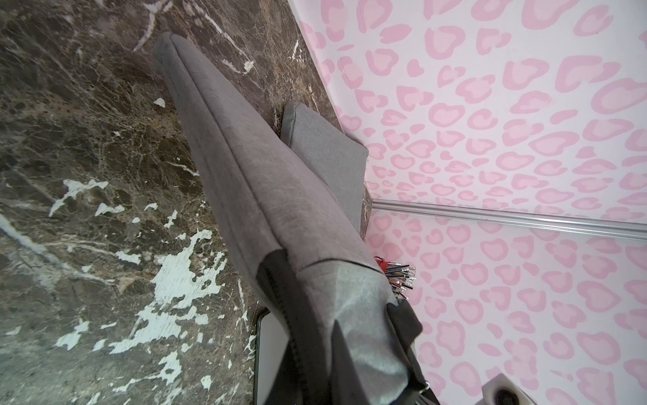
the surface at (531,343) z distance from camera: 24 in
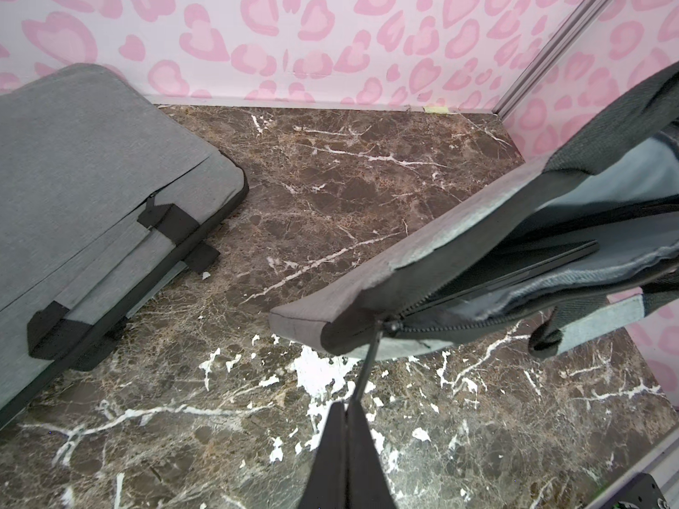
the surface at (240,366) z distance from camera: 14 in
